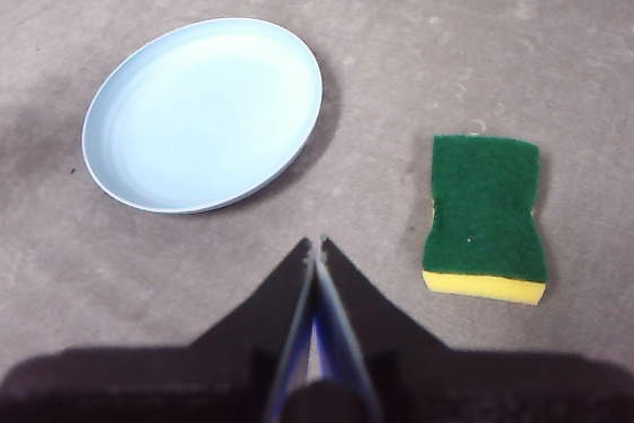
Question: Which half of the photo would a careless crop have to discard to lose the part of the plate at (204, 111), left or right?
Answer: left

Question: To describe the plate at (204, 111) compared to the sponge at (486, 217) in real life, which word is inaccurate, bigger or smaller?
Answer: smaller

